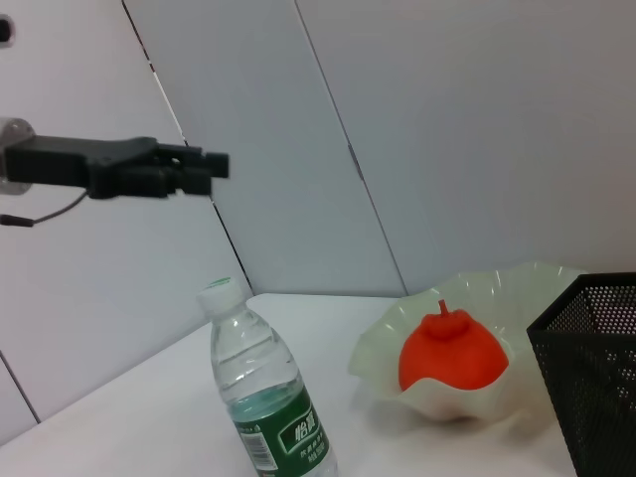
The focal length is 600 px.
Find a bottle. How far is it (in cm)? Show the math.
Location: (264, 397)
Edges: (223, 401), (298, 369)
Apparent size = √((298 − 223)² + (401 − 369)²) = 82 px
Physical size ≈ 5.9 cm
Depth = focal length × physical size ÷ apparent size = 600 × 5.9 ÷ 82 = 43.2 cm
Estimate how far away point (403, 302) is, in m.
0.606
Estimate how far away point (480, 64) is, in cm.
57.3
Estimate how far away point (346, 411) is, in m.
0.565
